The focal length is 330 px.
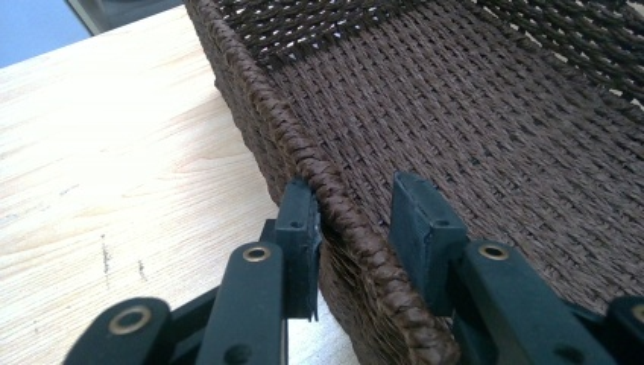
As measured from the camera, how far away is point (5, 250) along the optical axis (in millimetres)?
224

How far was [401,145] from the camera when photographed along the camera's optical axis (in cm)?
23.1

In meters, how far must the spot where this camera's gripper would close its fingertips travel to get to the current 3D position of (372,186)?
0.102

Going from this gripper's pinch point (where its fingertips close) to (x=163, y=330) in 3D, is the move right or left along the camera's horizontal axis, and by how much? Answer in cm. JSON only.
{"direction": "left", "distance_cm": 3.7}

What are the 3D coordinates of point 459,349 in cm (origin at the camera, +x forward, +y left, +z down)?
(6.5, -2.7, 3.3)

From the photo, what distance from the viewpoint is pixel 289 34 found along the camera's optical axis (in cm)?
28.1

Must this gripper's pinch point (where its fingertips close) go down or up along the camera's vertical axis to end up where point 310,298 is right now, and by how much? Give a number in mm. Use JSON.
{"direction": "down", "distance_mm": 20}

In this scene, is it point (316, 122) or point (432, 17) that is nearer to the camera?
point (316, 122)

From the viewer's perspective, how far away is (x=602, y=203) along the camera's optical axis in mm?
198

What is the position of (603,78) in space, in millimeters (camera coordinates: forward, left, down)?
(242, -208, -77)

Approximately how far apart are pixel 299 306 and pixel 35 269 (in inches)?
9.01

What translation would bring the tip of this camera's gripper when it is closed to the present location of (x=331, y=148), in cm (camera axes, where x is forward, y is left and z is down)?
(11.8, 0.3, -3.2)

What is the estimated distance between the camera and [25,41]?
1.157m

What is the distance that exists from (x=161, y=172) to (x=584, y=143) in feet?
0.988

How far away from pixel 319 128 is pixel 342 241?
16.5cm

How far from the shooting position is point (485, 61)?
27.2cm

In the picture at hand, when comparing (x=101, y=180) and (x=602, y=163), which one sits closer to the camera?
(x=602, y=163)

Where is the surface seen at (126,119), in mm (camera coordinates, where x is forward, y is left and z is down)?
(286, 171, -55)

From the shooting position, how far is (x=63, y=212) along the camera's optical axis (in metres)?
0.237

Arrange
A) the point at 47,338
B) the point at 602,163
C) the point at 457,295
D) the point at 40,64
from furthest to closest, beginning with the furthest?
1. the point at 40,64
2. the point at 602,163
3. the point at 47,338
4. the point at 457,295

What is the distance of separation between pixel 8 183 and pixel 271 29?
0.240 meters

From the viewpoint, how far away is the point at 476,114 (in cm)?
24.2

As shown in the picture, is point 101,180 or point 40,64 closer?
point 101,180

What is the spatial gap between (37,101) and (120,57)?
0.282ft

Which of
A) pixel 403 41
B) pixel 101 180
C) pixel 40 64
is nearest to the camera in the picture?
pixel 101 180

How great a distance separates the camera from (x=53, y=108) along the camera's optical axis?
302 millimetres

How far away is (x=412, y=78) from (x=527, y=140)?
0.320 feet
